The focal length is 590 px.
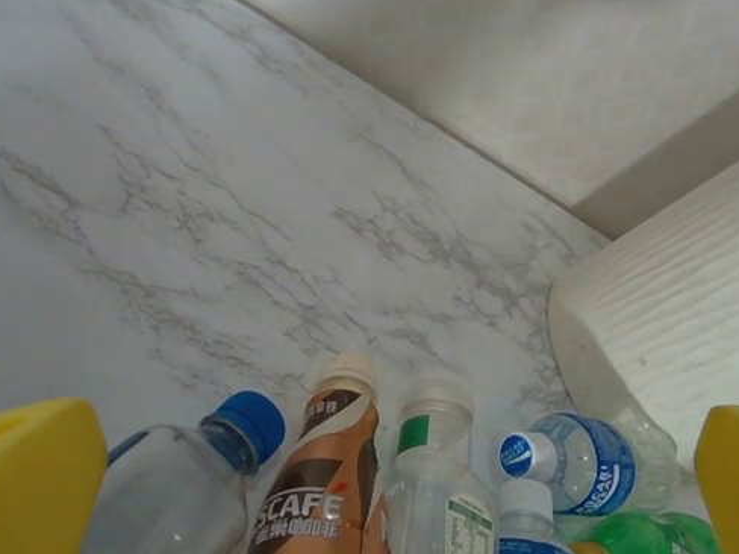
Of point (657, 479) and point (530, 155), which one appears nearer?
point (657, 479)

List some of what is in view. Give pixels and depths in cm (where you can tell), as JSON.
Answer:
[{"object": "brown coffee bottle", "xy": [312, 509], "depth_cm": 23.7}, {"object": "white-capped bottle", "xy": [441, 509], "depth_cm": 27.0}, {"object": "clear blue-capped bottle", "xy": [183, 494]}]

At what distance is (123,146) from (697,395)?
1.387 feet

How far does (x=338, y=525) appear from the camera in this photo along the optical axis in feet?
0.767

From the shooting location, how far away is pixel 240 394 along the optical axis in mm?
258

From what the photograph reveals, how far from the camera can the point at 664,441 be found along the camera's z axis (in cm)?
44.5

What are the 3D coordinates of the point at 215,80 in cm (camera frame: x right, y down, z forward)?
(-10.2, -13.0, 39.1)

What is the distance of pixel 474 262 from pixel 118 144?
0.294m

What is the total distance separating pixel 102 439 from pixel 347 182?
13.83 inches

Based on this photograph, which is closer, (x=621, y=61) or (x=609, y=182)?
(x=621, y=61)

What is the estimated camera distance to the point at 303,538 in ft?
0.750

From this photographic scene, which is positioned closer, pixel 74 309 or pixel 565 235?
pixel 74 309

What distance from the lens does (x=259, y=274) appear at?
341 millimetres

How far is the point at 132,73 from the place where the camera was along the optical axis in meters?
0.347

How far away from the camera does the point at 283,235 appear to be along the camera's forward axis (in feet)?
1.204

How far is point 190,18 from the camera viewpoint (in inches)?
15.87

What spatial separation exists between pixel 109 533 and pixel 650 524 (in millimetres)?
338

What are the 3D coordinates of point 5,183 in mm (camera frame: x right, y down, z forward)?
(-163, -42, 268)
